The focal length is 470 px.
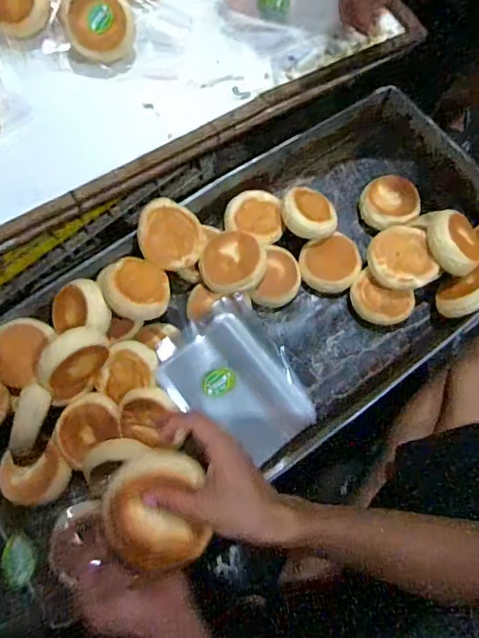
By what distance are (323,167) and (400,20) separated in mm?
243

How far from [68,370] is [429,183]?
2.095 feet

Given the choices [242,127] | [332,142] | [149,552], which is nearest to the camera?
[149,552]

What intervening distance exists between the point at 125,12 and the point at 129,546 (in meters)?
0.665

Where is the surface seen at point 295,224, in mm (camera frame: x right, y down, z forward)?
(84, -141, 699)

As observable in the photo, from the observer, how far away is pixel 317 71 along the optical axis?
2.252 ft

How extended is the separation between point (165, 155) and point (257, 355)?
0.304 metres

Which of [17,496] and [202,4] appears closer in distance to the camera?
[17,496]

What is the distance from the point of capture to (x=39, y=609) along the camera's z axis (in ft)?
1.492

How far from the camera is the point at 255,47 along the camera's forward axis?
2.326 ft

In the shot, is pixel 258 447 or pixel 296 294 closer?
pixel 258 447

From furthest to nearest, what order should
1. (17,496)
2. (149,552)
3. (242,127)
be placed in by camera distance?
(242,127)
(17,496)
(149,552)

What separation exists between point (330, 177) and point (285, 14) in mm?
265

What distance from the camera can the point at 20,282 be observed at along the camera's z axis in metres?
0.804

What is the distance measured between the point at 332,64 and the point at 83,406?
2.001ft

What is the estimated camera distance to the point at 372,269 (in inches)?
27.01

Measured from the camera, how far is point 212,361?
648 mm

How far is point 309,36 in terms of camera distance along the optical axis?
0.732 m

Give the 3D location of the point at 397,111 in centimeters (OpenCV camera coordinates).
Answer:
(26.1, -34.2, 76.4)

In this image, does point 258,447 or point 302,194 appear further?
point 302,194

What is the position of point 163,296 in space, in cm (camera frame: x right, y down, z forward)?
(-10.4, -3.1, 63.7)

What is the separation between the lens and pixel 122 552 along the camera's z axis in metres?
0.391

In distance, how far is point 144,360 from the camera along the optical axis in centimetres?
63.4
